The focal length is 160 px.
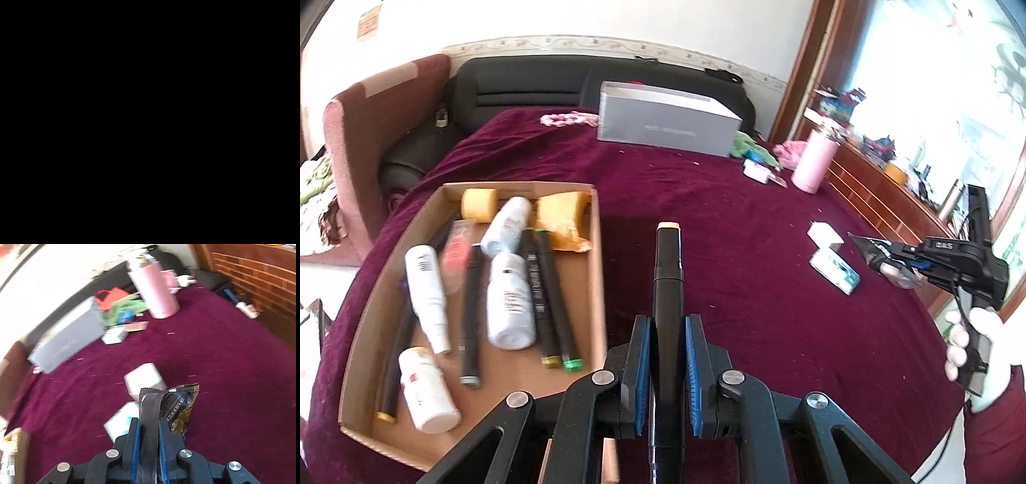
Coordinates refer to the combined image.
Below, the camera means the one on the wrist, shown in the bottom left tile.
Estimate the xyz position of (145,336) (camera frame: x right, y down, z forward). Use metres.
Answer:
(-0.005, -0.065, 0.372)

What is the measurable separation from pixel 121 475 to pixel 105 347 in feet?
1.273

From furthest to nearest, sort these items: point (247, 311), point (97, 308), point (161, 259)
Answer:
1. point (161, 259)
2. point (247, 311)
3. point (97, 308)

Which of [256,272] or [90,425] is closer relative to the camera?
[90,425]

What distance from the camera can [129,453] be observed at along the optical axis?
0.250ft

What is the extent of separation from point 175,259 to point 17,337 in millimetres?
2002

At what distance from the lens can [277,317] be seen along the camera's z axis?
57.1 cm

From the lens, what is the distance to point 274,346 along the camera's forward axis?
19.7 centimetres

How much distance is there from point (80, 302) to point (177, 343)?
1349 millimetres

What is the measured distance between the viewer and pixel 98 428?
0.244 metres

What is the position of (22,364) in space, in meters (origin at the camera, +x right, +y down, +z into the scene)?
(-1.420, -0.044, 1.397)

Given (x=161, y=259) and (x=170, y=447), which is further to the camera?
(x=161, y=259)

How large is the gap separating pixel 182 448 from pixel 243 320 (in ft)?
0.922

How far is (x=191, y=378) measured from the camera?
233 millimetres

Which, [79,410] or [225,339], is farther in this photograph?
[79,410]

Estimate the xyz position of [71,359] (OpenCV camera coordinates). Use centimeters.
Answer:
(-24.9, -2.0, 48.2)

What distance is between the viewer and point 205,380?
0.220m

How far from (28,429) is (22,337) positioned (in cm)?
177.2

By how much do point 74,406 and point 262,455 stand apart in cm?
34.9

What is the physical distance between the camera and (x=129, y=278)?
1.308 m

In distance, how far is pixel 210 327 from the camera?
0.958 feet

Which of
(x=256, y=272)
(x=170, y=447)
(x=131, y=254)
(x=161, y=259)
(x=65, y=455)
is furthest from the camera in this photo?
(x=161, y=259)

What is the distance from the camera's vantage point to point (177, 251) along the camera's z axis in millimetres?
1332
